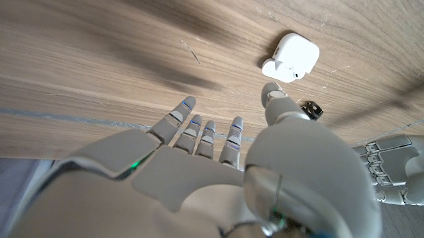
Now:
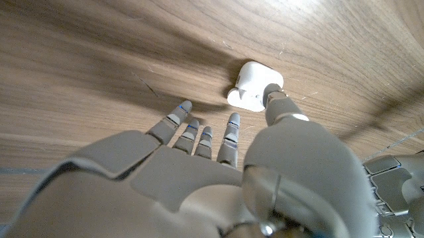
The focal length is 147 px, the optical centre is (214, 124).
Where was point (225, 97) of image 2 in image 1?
[260, 67]
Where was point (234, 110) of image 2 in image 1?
[265, 79]
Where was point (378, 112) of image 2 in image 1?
[408, 89]
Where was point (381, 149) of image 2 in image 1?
[400, 126]
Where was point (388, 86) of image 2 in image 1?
out of view
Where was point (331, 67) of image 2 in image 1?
[371, 40]
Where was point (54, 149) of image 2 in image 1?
[110, 104]
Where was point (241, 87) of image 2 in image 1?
[278, 58]
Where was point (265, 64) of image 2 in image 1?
[304, 36]
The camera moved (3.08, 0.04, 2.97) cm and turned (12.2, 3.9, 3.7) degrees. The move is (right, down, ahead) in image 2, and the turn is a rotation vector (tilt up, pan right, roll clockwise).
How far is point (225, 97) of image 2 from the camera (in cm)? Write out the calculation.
Match in image 1: (260, 67)
Lens distortion: small
Corrected for the turn = (260, 67) rotated by (-12.2, -3.9, -3.7) degrees = (244, 99)
Disparity in x = 244 - 225 = 19 px
Pixels from centre = 244 - 214 = 30 px
Depth = (focal length * move right - pixels from centre * move ahead) / disparity = (147 * 3.08 - 30 * 2.97) / 19 = (452.76 - 89.1) / 19 = 363.66 / 19 = 19.1 cm
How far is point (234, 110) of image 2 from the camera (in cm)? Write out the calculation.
Match in image 1: (265, 79)
Lens distortion: small
Corrected for the turn = (265, 79) rotated by (-12.2, -3.9, -3.7) degrees = (250, 109)
Disparity in x = 250 - 234 = 16 px
Pixels from centre = 250 - 214 = 36 px
Depth = (focal length * move right - pixels from centre * move ahead) / disparity = (147 * 3.08 - 36 * 2.97) / 16 = (452.76 - 106.92) / 16 = 345.84 / 16 = 21.6 cm
